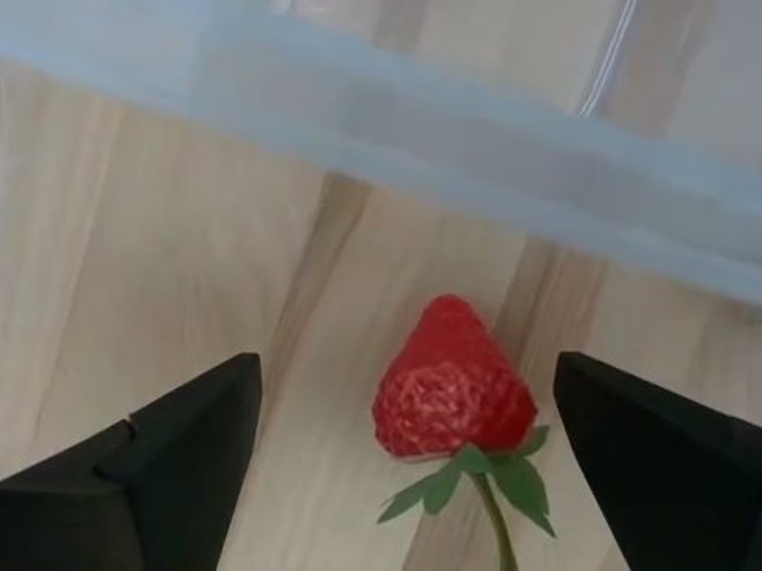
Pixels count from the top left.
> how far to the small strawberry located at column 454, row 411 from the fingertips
Around 1.6 cm
